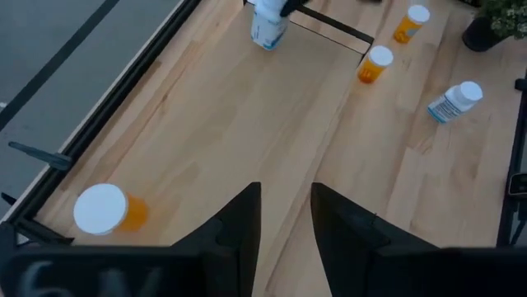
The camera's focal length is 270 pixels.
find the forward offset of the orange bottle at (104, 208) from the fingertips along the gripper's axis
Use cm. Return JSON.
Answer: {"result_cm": 11.0}
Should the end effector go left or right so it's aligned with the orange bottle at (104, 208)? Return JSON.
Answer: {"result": "left"}
